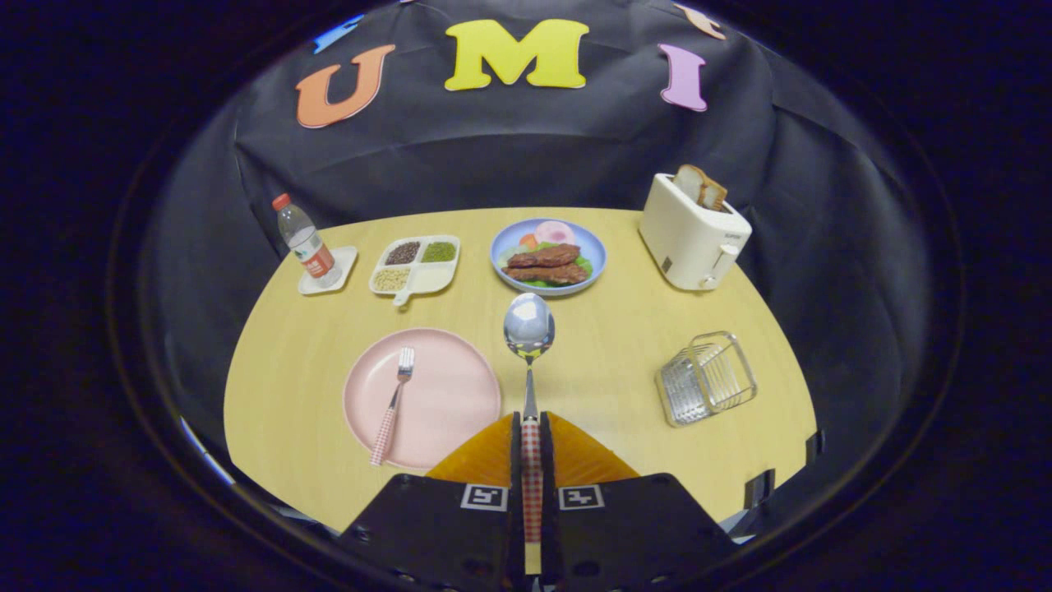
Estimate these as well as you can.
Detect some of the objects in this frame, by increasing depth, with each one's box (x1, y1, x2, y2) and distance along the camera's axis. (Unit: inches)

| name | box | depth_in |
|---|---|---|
| pink plate | [344, 328, 501, 470] | 11.9 |
| metal wire basket | [656, 331, 757, 427] | 12.7 |
| silver fork | [370, 346, 415, 466] | 13.1 |
| white toaster | [639, 173, 752, 291] | 14.1 |
| bread slice | [672, 164, 727, 211] | 14.3 |
| brown sausage | [503, 263, 588, 284] | 16.1 |
| white divided dish | [369, 235, 460, 307] | 17.0 |
| brown sausage | [508, 244, 580, 268] | 17.0 |
| white divided dish | [298, 246, 358, 295] | 18.3 |
| blue plate | [491, 218, 607, 296] | 19.1 |

